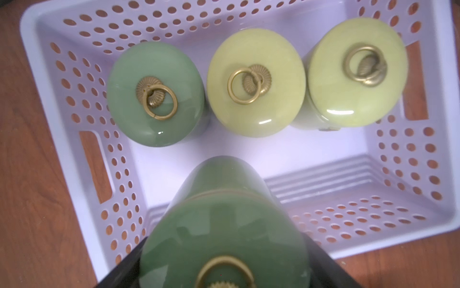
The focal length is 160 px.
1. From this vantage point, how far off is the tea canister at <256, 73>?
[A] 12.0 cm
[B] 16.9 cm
[A] 12.0 cm
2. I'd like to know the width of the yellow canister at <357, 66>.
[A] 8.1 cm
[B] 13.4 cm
[A] 8.1 cm
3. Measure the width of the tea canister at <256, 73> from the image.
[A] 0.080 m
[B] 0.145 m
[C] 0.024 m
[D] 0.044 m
[A] 0.080 m
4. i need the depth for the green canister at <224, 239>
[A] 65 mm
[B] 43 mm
[A] 65 mm
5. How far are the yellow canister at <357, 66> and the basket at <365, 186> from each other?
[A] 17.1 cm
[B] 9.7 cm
[A] 17.1 cm
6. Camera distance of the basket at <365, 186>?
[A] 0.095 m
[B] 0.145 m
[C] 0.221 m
[C] 0.221 m
